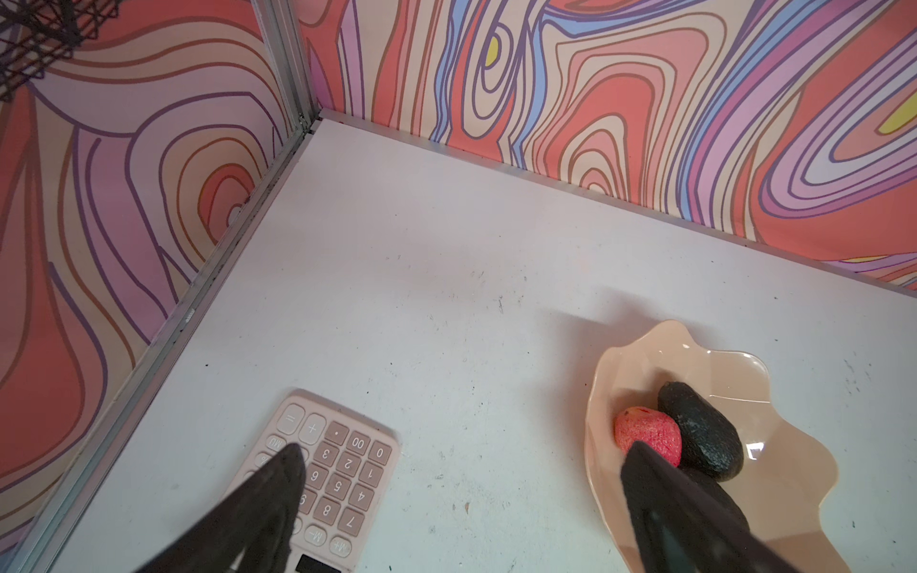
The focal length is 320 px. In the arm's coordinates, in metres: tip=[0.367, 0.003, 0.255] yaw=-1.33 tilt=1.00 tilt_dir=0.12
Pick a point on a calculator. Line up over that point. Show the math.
Calculator: at (351, 452)
Spot straight below the gripper: (411, 476)
Offset right in the image ≈ -0.056 m
Offset up in the image ≈ 0.019 m
Image right, in the arm's axes = (cos(yaw), sin(yaw)) = (cos(-1.33), sin(-1.33)) = (0.238, -0.971)
Image up, in the arm's axes = (-sin(yaw), cos(yaw)) = (0.971, 0.238)
Move = offset right × image right + offset up × image up = -0.056 × (0.238, -0.971) + 0.019 × (0.971, 0.238) = (0.005, 0.059) m
New position = tip + move = (0.367, 0.003) + (0.005, 0.059) = (0.372, 0.062) m
Length of the move = √(0.005² + 0.059²) = 0.059 m
Lined up to begin with (within 0.02 m)? 0.059 ≥ 0.02, so no
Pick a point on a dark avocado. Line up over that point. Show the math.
Dark avocado: at (711, 446)
Spot straight below the gripper: (411, 476)
Offset right in the image ≈ 0.281 m
Offset up in the image ≈ 0.021 m
Image right, in the arm's axes = (cos(yaw), sin(yaw)) = (cos(-1.33), sin(-1.33)) = (0.238, -0.971)
Image up, in the arm's axes = (-sin(yaw), cos(yaw)) = (0.971, 0.238)
Move = offset right × image right + offset up × image up = 0.281 × (0.238, -0.971) + 0.021 × (0.971, 0.238) = (0.087, -0.268) m
New position = tip + move = (0.367, 0.003) + (0.087, -0.268) = (0.454, -0.265) m
Length of the move = √(0.087² + (-0.268)²) = 0.282 m
Lined up to begin with (within 0.02 m)? 0.282 ≥ 0.02, so no
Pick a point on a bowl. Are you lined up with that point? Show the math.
Bowl: at (784, 480)
Spot straight below the gripper: (411, 476)
Offset right in the image ≈ 0.372 m
Offset up in the image ≈ -0.007 m
Image right, in the arm's axes = (cos(yaw), sin(yaw)) = (cos(-1.33), sin(-1.33)) = (0.238, -0.971)
Image up, in the arm's axes = (-sin(yaw), cos(yaw)) = (0.971, 0.238)
Move = offset right × image right + offset up × image up = 0.372 × (0.238, -0.971) + (-0.007) × (0.971, 0.238) = (0.082, -0.363) m
New position = tip + move = (0.367, 0.003) + (0.082, -0.363) = (0.449, -0.360) m
Length of the move = √(0.082² + (-0.363)²) = 0.372 m
Lined up (within 0.02 m)? 0.372 ≥ 0.02, so no
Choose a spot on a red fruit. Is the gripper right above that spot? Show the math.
Red fruit: at (641, 424)
Spot straight below the gripper: (411, 476)
Offset right in the image ≈ 0.212 m
Offset up in the image ≈ 0.038 m
Image right, in the arm's axes = (cos(yaw), sin(yaw)) = (cos(-1.33), sin(-1.33)) = (0.238, -0.971)
Image up, in the arm's axes = (-sin(yaw), cos(yaw)) = (0.971, 0.238)
Move = offset right × image right + offset up × image up = 0.212 × (0.238, -0.971) + 0.038 × (0.971, 0.238) = (0.087, -0.197) m
New position = tip + move = (0.367, 0.003) + (0.087, -0.197) = (0.454, -0.194) m
Length of the move = √(0.087² + (-0.197)²) = 0.215 m
Lined up (within 0.02 m)? 0.215 ≥ 0.02, so no
